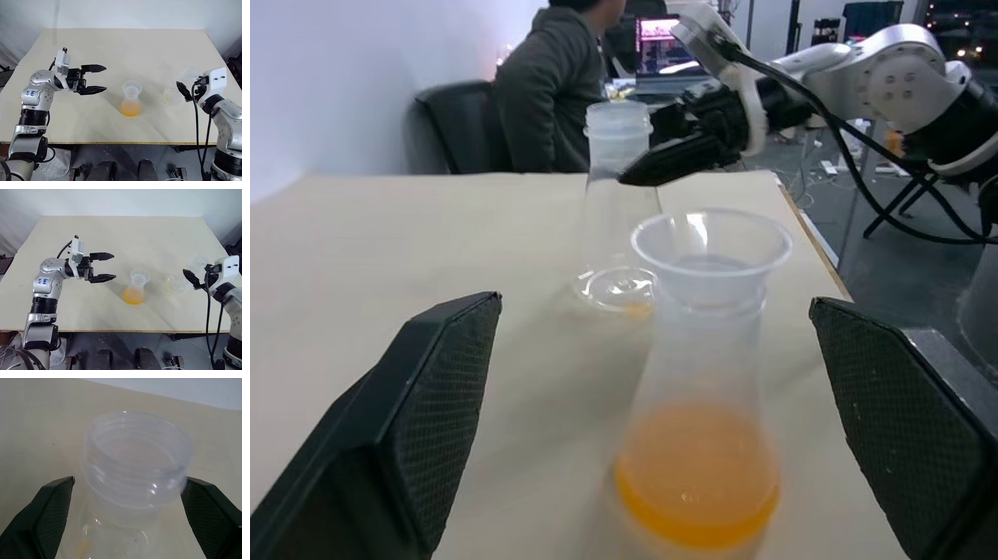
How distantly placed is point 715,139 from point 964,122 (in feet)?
0.561

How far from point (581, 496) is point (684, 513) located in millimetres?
50

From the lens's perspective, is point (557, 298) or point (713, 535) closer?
point (713, 535)

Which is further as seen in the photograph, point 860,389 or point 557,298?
point 557,298

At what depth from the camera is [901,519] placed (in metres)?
0.068

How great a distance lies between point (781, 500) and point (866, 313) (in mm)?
172

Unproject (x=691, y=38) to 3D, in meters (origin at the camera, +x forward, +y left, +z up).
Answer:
(0.274, -0.040, 0.147)

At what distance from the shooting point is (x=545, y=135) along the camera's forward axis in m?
0.898

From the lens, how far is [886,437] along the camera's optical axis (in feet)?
0.237

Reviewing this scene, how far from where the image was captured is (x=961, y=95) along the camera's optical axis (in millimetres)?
295

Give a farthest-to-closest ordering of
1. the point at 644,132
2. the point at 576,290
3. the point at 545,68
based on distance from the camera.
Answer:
the point at 545,68
the point at 576,290
the point at 644,132

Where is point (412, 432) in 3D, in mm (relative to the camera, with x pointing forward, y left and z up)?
(61, 28, -20)

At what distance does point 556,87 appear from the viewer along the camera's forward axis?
88.8 cm

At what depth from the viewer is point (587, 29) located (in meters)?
0.922

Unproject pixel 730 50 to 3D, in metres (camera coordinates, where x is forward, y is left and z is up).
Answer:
(0.272, -0.063, 0.139)

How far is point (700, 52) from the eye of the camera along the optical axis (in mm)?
279

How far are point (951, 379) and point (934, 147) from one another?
0.325m

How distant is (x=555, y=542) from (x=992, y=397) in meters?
0.191

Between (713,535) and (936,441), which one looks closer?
(936,441)

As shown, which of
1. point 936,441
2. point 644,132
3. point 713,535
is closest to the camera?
point 936,441

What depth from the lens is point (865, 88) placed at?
0.974 ft

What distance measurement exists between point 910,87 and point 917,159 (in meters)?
0.065

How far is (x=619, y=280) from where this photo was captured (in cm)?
38.0
